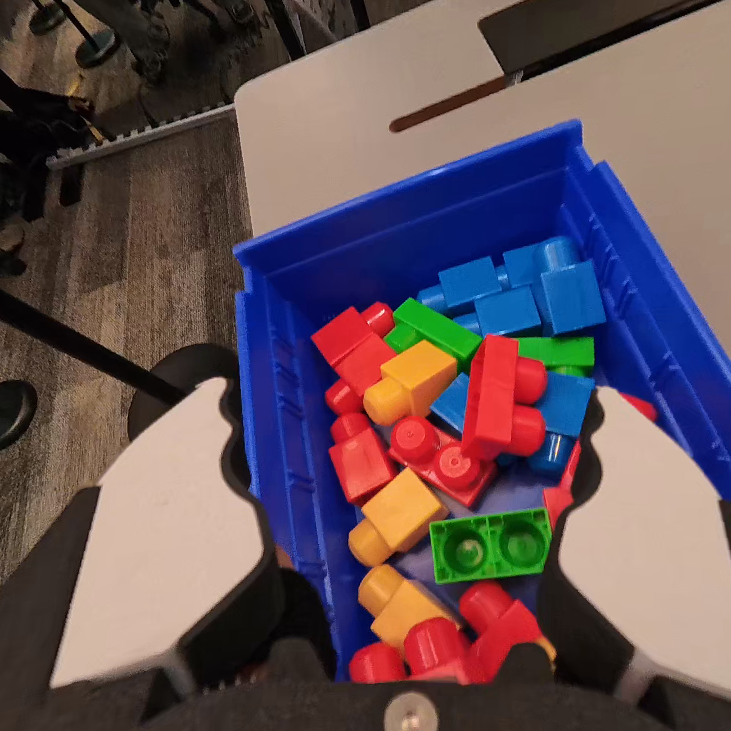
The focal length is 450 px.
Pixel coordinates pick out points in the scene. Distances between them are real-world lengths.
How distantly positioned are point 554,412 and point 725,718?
21.5cm

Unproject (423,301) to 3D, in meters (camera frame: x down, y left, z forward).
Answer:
(-0.042, -0.044, 0.320)

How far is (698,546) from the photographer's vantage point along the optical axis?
0.218 feet

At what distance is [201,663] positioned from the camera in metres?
0.061

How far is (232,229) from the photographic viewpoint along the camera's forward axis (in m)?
1.650

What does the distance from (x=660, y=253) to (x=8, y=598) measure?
24.4cm

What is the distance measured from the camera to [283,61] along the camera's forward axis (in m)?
2.009

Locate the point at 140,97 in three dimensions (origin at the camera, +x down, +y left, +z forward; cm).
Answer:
(-114.2, 94.6, 225.5)

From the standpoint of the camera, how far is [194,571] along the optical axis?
70 mm

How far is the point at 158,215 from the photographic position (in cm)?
182.1

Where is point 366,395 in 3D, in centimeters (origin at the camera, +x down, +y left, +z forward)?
(2.1, -0.4, 27.7)

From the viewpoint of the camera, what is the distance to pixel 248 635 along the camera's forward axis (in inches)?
2.70

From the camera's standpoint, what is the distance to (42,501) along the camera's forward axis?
1.410 meters

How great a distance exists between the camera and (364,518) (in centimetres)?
26.8
